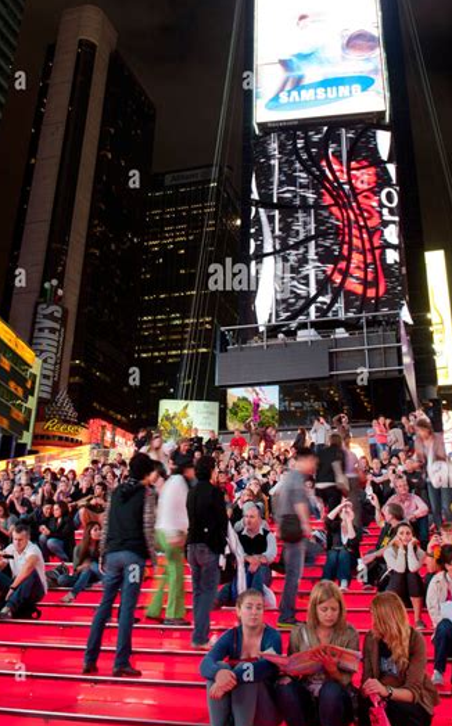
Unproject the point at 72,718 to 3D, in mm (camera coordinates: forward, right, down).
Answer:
(5735, -1243, 2889)

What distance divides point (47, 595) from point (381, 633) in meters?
6.36

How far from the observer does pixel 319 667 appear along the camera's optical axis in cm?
486

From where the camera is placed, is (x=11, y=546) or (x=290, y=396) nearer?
(x=11, y=546)

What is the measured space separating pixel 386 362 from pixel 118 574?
24788mm

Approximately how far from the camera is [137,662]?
694 cm

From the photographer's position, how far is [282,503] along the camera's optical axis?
7508mm

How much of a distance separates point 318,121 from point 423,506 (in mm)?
29476

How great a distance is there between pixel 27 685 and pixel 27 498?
771cm

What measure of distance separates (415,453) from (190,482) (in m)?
4.21

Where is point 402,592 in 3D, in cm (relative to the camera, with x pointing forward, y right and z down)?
(745, 194, 250)

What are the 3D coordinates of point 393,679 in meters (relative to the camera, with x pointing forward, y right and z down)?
(4.71, 1.15, 2.16)

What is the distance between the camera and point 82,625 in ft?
26.8

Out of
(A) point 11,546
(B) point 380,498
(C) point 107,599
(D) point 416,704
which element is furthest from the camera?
(B) point 380,498

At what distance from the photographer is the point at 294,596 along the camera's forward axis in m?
7.32

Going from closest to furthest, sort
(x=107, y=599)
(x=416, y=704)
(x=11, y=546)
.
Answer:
(x=416, y=704) → (x=107, y=599) → (x=11, y=546)

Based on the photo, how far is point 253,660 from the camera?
4944 millimetres

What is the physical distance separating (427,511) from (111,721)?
17.1 feet

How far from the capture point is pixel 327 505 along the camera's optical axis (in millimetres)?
9590

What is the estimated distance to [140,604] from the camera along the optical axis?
9045 mm

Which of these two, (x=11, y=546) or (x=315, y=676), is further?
(x=11, y=546)

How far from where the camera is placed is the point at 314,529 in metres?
11.9
